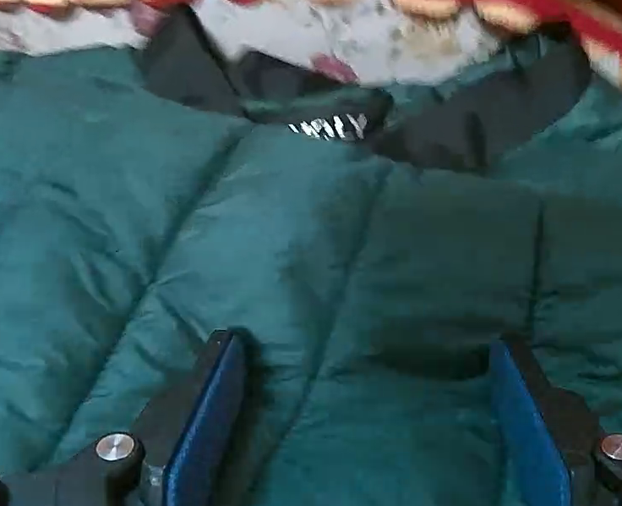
Q1. Let me know the depth of the point at [433, 382].
1: 224mm
2: 110mm
A1. 2: 110mm

Q2. Let me know the depth of the dark green quilted puffer jacket seen at [323, 256].
1: 125mm
2: 68mm
A2. 1: 125mm

Q3. Let me know the depth of the point at [254, 157].
1: 70mm
2: 146mm
A3. 2: 146mm

Q4. Let me know the depth of the point at [609, 503].
1: 104mm
2: 63mm
A4. 2: 63mm

Q5. Let me know the depth of the point at [264, 498].
1: 752mm
2: 190mm
3: 378mm
4: 96mm
A5. 4: 96mm

Q6. Let me know the depth of the point at [157, 110].
1: 304mm
2: 163mm
A6. 2: 163mm

Q7. From this vantage point, how far off is the point at [548, 119]?
1: 88mm
2: 174mm
A7. 2: 174mm

Q8. Report the depth value at the point at [59, 145].
1: 154mm
2: 291mm
A8. 1: 154mm

